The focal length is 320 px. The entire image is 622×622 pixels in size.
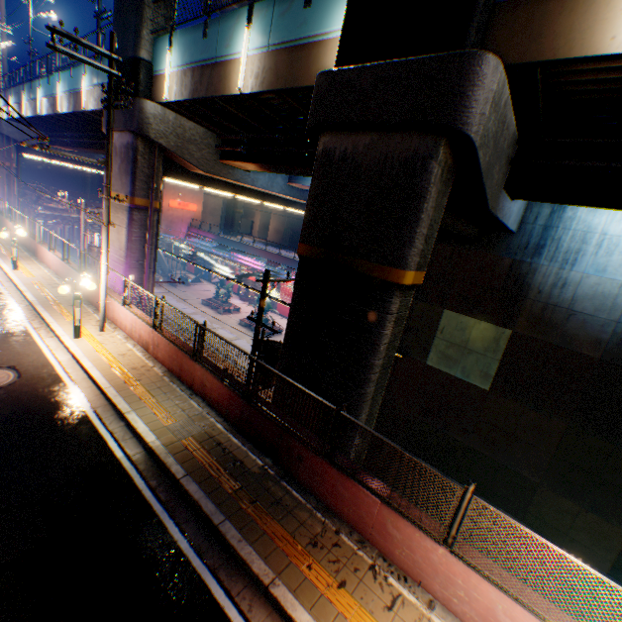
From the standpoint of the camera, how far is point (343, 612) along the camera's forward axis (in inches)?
198

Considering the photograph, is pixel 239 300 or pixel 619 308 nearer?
pixel 619 308

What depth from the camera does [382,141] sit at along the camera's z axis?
7.00 m

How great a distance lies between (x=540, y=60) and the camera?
19.0ft

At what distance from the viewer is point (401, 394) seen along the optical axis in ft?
57.4

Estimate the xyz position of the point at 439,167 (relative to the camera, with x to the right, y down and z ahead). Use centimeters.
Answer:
(268, -299, 661)

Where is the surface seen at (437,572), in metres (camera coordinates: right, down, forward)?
(2.14, 4.43, 5.40)

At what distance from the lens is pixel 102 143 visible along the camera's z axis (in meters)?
25.6

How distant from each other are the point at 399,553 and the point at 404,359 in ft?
39.5

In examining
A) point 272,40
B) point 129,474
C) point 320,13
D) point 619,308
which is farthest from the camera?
point 619,308

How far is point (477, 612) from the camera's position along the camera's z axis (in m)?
5.04

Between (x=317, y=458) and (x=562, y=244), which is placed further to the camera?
(x=562, y=244)

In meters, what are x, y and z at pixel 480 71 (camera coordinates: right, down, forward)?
(3.13, -4.40, 5.81)

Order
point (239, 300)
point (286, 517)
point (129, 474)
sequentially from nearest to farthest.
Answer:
point (286, 517) < point (129, 474) < point (239, 300)

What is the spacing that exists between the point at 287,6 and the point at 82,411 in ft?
41.7

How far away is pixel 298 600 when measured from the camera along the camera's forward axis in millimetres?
5047

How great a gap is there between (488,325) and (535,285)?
2.46m

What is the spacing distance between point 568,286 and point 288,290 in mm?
28415

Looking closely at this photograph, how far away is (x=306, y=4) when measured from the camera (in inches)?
344

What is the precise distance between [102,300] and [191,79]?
9.28 metres

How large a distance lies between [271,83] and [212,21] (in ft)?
14.0

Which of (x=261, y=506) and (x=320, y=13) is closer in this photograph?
(x=261, y=506)

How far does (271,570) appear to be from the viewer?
540cm
